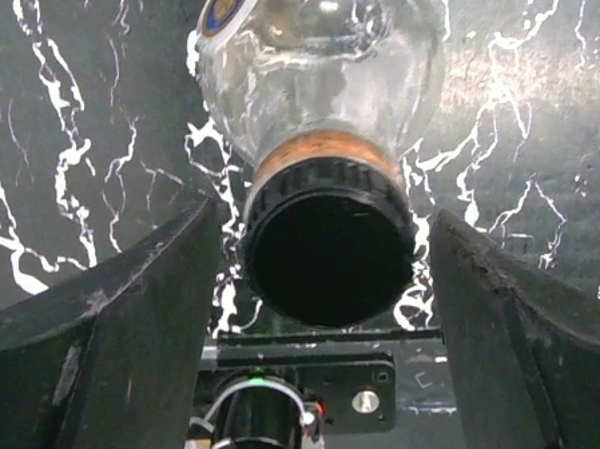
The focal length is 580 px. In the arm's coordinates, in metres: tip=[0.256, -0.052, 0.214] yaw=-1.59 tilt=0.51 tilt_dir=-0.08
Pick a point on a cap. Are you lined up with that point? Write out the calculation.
Cap: at (330, 231)
Going straight down, the gripper lands at: (321, 213)
Error right in the image ~ 0.002 m
Error up in the image ~ 0.005 m (measured in the arm's xy plane; from this camera angle, the point appears below the landing spot)
Image right, in the arm's axes = (cos(yaw), sin(yaw)) = (cos(-1.59), sin(-1.59)) = (-0.019, -1.000)
Image up, in the arm's axes = (-sin(yaw), cos(yaw)) = (1.000, -0.019)
Move = error right * image right + error up * image up = 0.002 * (-0.019, -1.000) + 0.005 * (1.000, -0.019) = (0.005, -0.002) m
Goal = tip + move = (0.256, -0.052) + (0.005, -0.002) = (0.261, -0.054) m
Distance to move = sqrt(0.005**2 + (-0.002)**2) = 0.005 m
Lined up (within 0.02 m)? 0.005 < 0.02, so yes
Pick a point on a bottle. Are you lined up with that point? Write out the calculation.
Bottle: at (318, 22)
Going straight down, the gripper lands at: (321, 213)
Error right in the image ~ 0.000 m
Error up in the image ~ 0.043 m
Image right, in the arm's axes = (cos(yaw), sin(yaw)) = (cos(-1.59), sin(-1.59)) = (-0.019, -1.000)
Image up, in the arm's axes = (-sin(yaw), cos(yaw)) = (1.000, -0.019)
Move = error right * image right + error up * image up = 0.000 * (-0.019, -1.000) + 0.043 * (1.000, -0.019) = (0.043, -0.001) m
Goal = tip + move = (0.256, -0.052) + (0.043, -0.001) = (0.299, -0.053) m
Distance to move = sqrt(0.043**2 + (-0.001)**2) = 0.043 m
Lined up (within 0.02 m)? 0.043 >= 0.02, so no
